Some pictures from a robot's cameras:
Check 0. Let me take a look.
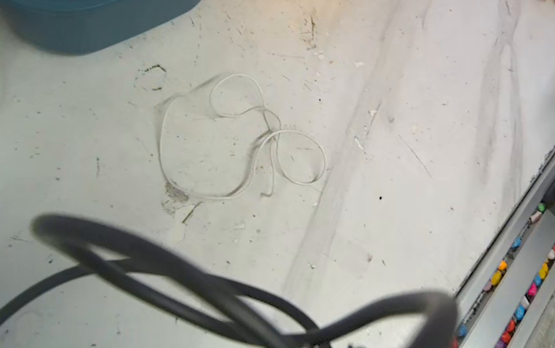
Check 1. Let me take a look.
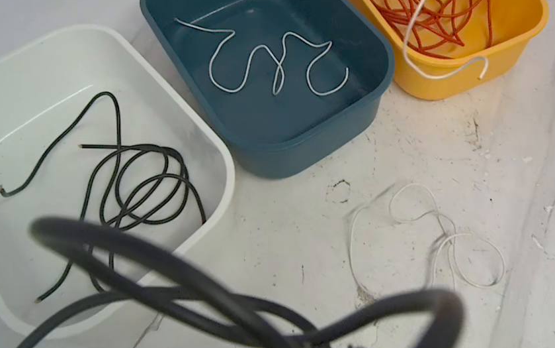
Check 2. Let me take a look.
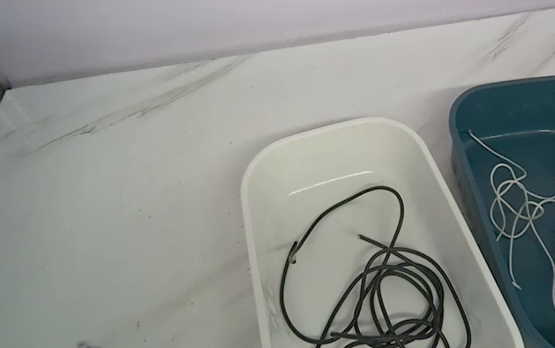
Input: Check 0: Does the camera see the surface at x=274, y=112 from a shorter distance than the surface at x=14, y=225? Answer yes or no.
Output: No
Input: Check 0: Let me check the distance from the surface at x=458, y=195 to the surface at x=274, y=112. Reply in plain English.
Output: The actual distance between the surface at x=458, y=195 and the surface at x=274, y=112 is close to 17.0 cm.
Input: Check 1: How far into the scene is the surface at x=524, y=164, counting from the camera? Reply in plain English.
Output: Seen from the camera, the surface at x=524, y=164 lies at a depth of 37.7 cm.
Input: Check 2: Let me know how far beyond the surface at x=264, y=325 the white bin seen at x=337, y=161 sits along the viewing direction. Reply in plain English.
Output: Along the optical axis, the white bin seen at x=337, y=161 is offset behind the surface at x=264, y=325 by 11.1 cm.
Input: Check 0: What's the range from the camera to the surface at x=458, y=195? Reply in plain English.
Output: In camera coordinates, the surface at x=458, y=195 has a depth of 36.8 cm.
